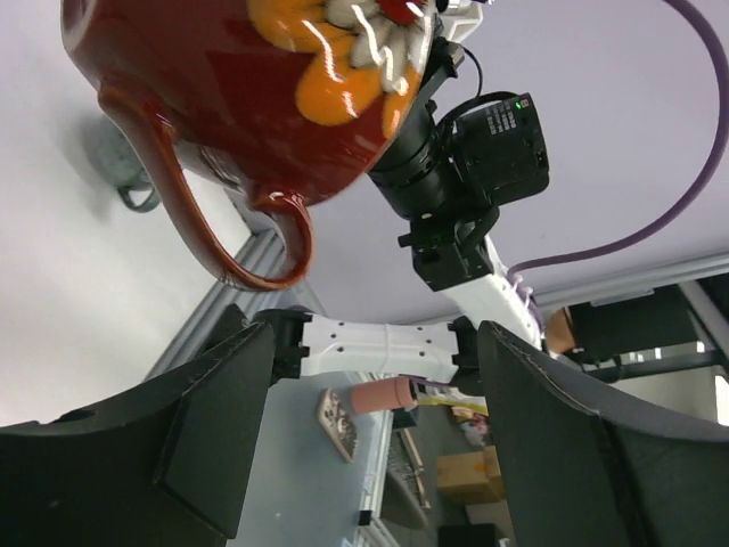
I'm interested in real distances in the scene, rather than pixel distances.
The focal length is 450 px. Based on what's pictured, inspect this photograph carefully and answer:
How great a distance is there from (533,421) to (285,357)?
0.453 meters

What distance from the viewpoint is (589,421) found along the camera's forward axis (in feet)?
0.229

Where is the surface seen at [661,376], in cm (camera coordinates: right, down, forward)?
(284.7, 100.2, 430.9)

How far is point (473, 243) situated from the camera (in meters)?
0.349

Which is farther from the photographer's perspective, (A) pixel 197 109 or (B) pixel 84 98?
(B) pixel 84 98

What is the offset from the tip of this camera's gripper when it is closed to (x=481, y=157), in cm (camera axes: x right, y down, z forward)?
(7.3, -9.6, 14.6)

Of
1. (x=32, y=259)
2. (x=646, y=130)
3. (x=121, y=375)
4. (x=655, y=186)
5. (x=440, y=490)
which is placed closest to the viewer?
(x=32, y=259)

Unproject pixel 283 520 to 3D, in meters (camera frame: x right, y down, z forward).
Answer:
(-0.130, 0.367, 0.659)

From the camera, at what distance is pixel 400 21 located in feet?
0.417

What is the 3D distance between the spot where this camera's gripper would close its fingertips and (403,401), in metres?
0.795

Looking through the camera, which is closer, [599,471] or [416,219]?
[599,471]

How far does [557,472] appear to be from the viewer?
0.082 meters

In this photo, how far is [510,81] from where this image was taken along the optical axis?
627 millimetres

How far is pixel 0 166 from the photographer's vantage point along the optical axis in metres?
0.415

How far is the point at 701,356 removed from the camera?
13.321ft

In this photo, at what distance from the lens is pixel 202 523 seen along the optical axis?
0.297 feet

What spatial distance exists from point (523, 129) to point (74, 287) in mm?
449

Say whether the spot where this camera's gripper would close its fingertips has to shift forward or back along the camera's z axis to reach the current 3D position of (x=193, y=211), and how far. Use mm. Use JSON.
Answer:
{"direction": "back", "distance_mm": 20}

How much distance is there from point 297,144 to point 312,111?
11 millimetres

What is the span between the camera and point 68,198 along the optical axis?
18.47 inches

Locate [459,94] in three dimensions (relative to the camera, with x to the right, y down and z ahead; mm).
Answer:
(128, -258, 635)

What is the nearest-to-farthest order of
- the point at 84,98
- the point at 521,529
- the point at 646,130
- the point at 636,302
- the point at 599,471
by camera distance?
the point at 599,471 → the point at 521,529 → the point at 84,98 → the point at 646,130 → the point at 636,302

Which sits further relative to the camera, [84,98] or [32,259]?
[84,98]

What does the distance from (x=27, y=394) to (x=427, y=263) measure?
1.212 feet

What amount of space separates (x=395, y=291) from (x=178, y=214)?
0.790 meters

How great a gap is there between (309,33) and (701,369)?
5.222 meters

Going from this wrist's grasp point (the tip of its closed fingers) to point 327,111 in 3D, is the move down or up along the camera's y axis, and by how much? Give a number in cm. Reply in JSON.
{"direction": "up", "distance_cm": 6.6}
